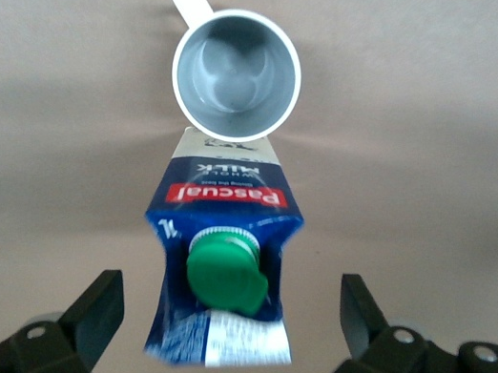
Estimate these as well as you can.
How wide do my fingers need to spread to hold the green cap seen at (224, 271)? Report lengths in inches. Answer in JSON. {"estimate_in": 1.4}
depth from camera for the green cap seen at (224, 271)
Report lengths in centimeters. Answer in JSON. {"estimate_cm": 15.5}
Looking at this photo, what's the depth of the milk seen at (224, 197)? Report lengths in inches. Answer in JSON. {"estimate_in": 7.0}
